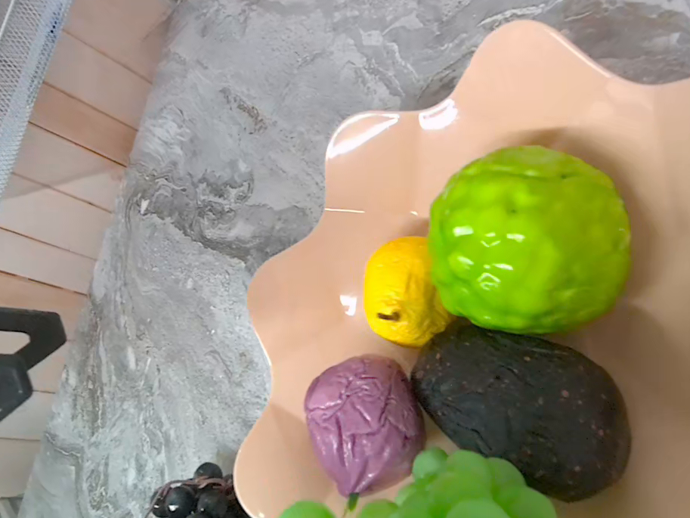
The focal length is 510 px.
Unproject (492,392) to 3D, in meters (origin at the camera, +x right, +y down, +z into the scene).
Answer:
(0.053, 0.045, 0.184)

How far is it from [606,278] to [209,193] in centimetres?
40.1

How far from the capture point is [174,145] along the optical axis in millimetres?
591

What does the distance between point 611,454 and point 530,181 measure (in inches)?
3.58

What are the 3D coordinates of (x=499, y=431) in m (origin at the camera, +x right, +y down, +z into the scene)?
(0.054, 0.057, 0.178)

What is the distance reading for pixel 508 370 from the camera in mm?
183

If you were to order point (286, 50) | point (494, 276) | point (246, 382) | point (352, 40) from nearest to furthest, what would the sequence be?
1. point (494, 276)
2. point (246, 382)
3. point (352, 40)
4. point (286, 50)

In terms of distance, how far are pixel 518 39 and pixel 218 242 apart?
0.323 metres

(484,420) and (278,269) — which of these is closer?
(484,420)

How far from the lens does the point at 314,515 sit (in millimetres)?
128

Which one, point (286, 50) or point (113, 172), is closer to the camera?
point (286, 50)

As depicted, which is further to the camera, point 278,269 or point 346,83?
point 346,83

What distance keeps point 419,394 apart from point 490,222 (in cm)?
8.4

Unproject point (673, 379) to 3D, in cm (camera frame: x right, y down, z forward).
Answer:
(11.7, 4.1, 18.2)

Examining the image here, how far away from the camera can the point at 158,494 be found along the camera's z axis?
1.088 feet

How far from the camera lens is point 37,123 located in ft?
2.227

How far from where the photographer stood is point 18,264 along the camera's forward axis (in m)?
0.677

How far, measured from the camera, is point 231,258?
44.1cm

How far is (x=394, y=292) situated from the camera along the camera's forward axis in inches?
8.91

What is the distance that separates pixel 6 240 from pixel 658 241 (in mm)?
736

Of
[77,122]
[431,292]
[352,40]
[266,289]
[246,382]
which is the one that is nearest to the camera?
[431,292]

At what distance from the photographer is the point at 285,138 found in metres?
0.434

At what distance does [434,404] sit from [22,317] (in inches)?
7.50
